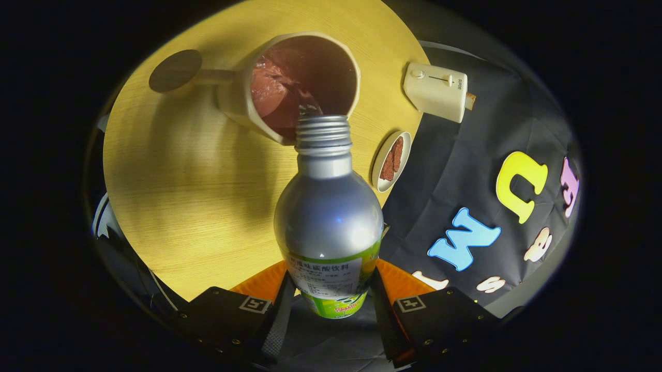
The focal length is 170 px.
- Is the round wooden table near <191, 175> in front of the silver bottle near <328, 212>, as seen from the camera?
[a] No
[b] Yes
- a
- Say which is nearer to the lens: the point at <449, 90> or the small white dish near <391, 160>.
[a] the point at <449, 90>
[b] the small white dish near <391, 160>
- a
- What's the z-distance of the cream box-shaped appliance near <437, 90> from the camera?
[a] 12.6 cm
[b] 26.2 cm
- b
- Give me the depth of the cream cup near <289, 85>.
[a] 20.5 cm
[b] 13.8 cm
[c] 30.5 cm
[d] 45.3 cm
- b
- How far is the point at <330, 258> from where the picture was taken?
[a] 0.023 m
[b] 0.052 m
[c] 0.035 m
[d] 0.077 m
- d
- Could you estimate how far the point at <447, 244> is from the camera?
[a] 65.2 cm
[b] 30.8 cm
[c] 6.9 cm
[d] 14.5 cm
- a
